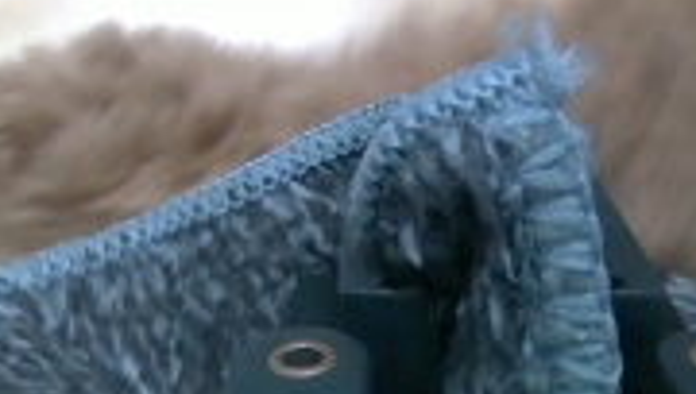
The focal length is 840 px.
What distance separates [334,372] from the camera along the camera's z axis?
0.243ft

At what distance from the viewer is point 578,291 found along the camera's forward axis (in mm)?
78

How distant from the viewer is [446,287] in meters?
0.089

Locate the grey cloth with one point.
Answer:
(179, 307)

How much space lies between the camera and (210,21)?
0.268 metres

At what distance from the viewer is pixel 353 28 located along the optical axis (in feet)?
0.861

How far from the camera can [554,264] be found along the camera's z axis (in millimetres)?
79

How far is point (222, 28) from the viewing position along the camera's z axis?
0.265 metres

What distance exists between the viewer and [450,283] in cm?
8.9
